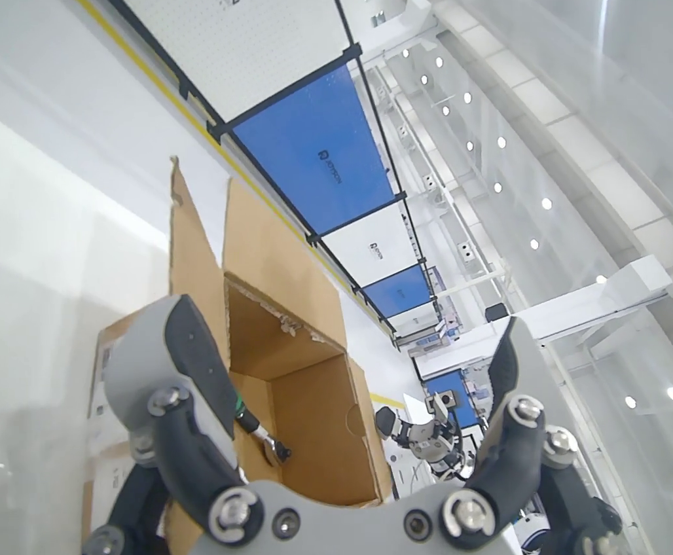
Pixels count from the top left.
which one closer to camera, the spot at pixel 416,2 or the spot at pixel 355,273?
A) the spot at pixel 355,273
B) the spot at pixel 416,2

A)

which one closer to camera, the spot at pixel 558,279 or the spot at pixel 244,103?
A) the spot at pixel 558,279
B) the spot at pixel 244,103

B)

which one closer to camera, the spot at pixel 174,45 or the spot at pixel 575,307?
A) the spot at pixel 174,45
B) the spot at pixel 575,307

A)

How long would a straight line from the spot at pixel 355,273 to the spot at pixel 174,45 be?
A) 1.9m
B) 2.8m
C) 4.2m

B)

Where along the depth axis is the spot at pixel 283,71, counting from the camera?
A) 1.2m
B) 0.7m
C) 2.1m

C)

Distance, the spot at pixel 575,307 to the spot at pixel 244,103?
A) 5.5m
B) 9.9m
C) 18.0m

A)

